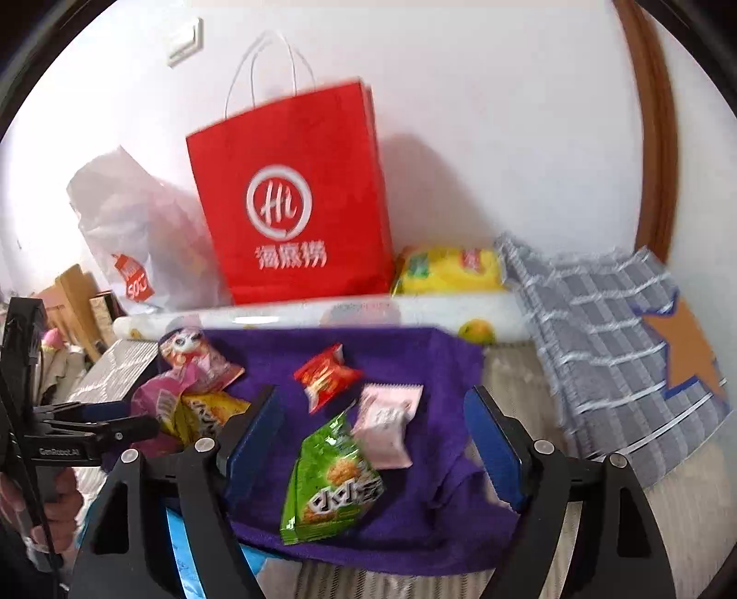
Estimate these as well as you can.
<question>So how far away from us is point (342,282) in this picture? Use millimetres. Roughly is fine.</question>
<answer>326 millimetres.</answer>
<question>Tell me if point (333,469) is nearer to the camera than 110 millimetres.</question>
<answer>Nope.</answer>
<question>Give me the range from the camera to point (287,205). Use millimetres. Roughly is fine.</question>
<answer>283 millimetres.</answer>
